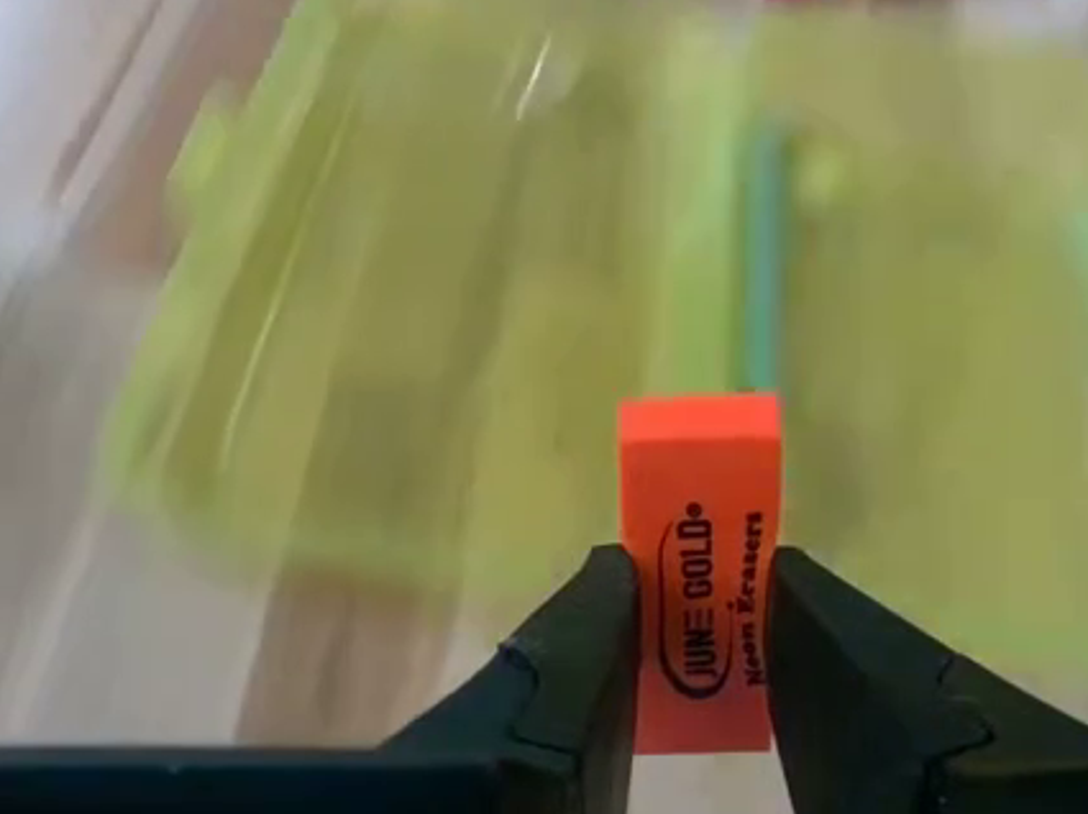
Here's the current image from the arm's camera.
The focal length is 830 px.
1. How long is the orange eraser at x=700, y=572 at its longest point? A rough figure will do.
Roughly 46 mm.
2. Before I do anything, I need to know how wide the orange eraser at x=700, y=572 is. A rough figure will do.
Around 16 mm, I'd say.
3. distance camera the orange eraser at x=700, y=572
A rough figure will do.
Around 100 mm.
